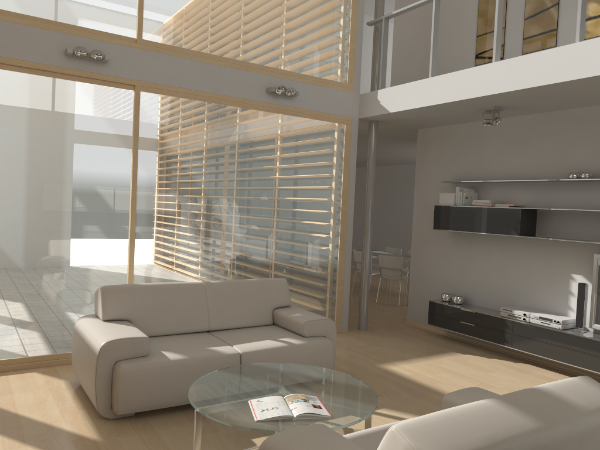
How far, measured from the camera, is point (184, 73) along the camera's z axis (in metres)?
5.26

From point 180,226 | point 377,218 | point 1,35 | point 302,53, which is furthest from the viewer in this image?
point 377,218

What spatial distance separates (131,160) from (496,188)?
409 cm

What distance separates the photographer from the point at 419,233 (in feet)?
23.3

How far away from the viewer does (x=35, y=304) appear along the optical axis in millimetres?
4653

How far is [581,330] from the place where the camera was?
513cm

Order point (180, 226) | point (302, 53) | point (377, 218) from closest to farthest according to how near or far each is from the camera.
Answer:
point (180, 226) < point (302, 53) < point (377, 218)

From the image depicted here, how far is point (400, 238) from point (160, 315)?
30.1ft

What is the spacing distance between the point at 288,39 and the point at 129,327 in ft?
12.1

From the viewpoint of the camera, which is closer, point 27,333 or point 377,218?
point 27,333

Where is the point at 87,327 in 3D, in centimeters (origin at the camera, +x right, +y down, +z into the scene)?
(-165, 79, 403)

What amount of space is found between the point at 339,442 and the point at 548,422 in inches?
32.4

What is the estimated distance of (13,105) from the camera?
14.7 feet

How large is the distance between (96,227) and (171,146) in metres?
1.08

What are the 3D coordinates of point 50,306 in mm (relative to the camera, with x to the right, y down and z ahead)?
(-2270, 737, 4720)

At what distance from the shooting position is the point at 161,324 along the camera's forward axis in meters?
4.31

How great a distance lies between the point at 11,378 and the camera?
14.4 ft

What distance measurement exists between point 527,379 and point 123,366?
147 inches

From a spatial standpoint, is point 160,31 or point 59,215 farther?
point 160,31

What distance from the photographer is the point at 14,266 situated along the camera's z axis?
4.55 meters

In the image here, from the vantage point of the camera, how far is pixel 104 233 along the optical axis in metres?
4.94

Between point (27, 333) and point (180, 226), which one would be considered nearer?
point (27, 333)

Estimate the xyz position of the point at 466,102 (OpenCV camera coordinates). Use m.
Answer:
(1.69, -1.25, 5.29)
